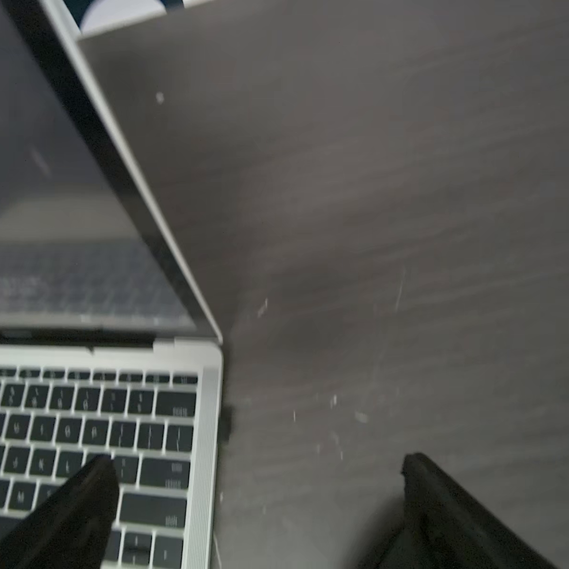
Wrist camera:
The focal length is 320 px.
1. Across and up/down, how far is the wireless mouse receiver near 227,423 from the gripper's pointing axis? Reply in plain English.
To line the gripper up with the wireless mouse receiver near 227,423 in its own frame, it should move 25 mm left and 75 mm down.
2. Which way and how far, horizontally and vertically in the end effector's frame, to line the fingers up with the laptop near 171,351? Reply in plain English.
To line the gripper up with the laptop near 171,351 in its own frame, it should move 65 mm left and 45 mm down.
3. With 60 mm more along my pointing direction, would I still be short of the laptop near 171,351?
Yes
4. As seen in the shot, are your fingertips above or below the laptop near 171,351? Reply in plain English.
In the shot, the fingertips are below the laptop near 171,351.
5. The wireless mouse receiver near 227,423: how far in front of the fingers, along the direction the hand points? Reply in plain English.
Only counting the approach direction, the wireless mouse receiver near 227,423 is forward of the fingertip plane by 82 mm.
